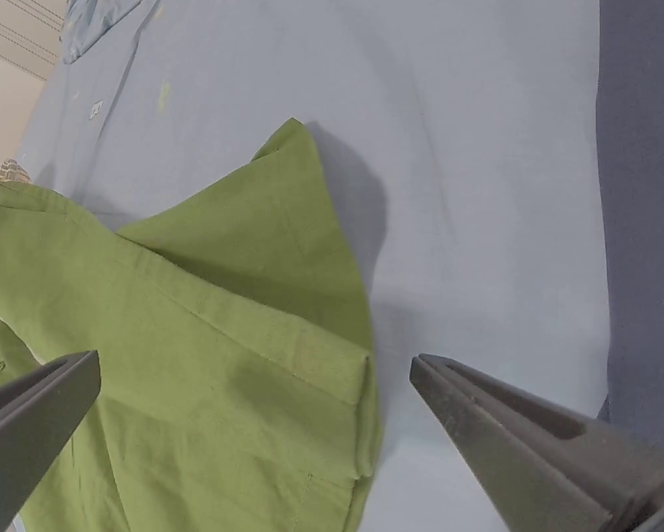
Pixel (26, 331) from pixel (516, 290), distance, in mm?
310
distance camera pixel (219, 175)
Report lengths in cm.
21.6
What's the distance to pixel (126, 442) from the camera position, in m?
0.194
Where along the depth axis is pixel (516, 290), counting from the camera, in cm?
12.5
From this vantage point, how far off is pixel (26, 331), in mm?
199
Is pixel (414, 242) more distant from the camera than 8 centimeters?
Yes
